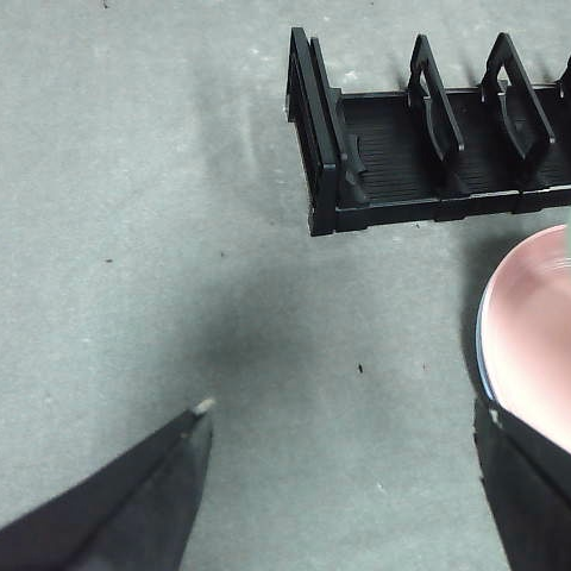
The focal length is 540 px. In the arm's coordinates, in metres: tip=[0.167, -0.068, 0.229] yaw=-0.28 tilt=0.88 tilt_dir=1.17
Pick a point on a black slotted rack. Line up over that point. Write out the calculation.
Black slotted rack: at (490, 143)
Going straight down, the gripper lands at: (298, 521)
Gap right in the image: about 0.138 m
Gap up in the image: about 0.268 m
Image right, in the arm's axes = (cos(yaw), sin(yaw)) = (cos(-0.28), sin(-0.28)) = (0.961, -0.276)
Image up, in the arm's axes = (-sin(yaw), cos(yaw)) = (0.276, 0.961)
Move = gap right * image right + gap up * image up = 0.138 * (0.961, -0.276) + 0.268 * (0.276, 0.961) = (0.207, 0.219) m
Target = tip + move = (0.167, -0.068) + (0.207, 0.219) = (0.374, 0.151) m
Distance to move = sqrt(0.207^2 + 0.219^2) = 0.301 m
Lined up before the move (within 0.02 m)? 0.301 >= 0.02, so no
